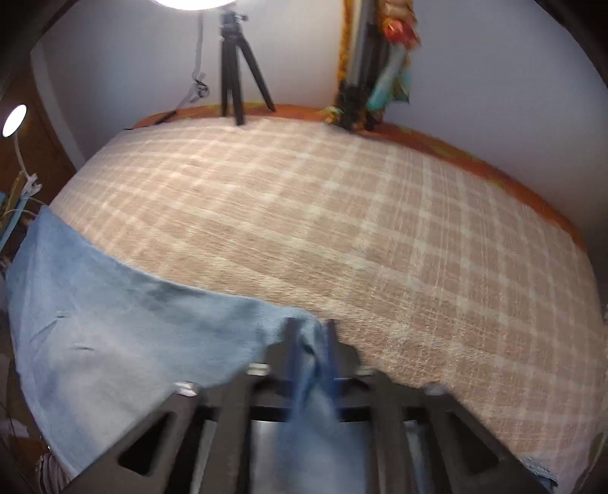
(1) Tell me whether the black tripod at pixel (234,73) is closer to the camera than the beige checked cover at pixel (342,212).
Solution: nope
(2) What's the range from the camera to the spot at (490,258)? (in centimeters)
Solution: 16.4 cm
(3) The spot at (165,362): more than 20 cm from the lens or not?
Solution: nope
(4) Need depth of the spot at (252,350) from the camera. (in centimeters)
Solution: 13.1 cm
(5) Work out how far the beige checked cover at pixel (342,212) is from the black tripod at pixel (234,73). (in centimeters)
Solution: 27.7 cm
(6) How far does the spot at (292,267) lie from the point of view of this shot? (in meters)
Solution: 0.163 m
